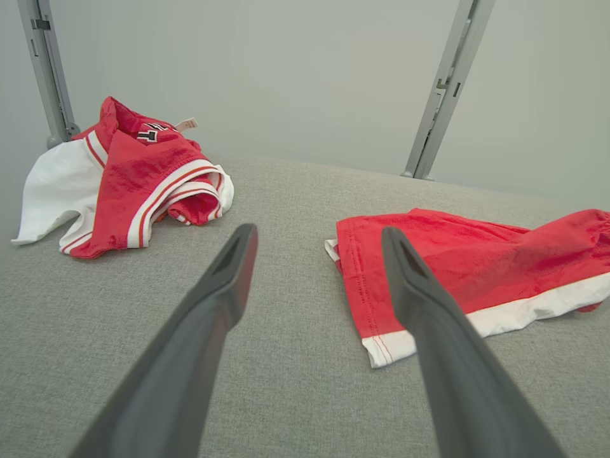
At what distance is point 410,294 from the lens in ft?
0.26

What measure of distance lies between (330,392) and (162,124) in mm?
351

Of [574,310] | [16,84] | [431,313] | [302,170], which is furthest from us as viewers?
[16,84]

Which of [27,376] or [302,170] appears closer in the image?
[27,376]

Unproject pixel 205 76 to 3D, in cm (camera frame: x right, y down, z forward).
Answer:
(-26.0, -40.0, 79.2)

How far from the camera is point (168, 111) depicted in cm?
84.9

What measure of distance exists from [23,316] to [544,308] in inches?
18.02

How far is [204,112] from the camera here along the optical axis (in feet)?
2.78

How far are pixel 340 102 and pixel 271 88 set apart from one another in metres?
0.19

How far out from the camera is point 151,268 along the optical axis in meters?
0.29

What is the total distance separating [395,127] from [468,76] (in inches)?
8.38

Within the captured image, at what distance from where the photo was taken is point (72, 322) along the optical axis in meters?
0.24

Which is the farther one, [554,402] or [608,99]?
[608,99]

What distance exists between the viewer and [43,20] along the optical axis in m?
0.72

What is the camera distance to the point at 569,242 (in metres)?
0.30

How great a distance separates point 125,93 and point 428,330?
39.12 inches

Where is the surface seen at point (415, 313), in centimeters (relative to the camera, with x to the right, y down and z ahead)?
(2.8, 2.2, 7.9)

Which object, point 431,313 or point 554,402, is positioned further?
point 554,402

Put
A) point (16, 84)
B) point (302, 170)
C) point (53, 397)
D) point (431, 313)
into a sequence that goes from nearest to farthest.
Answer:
point (431, 313), point (53, 397), point (302, 170), point (16, 84)

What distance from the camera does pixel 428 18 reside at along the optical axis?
691 millimetres

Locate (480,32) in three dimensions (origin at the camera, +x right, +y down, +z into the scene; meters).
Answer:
(0.417, -0.468, 0.699)

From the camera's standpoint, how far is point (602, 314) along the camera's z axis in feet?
1.04

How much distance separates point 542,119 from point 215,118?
896 millimetres
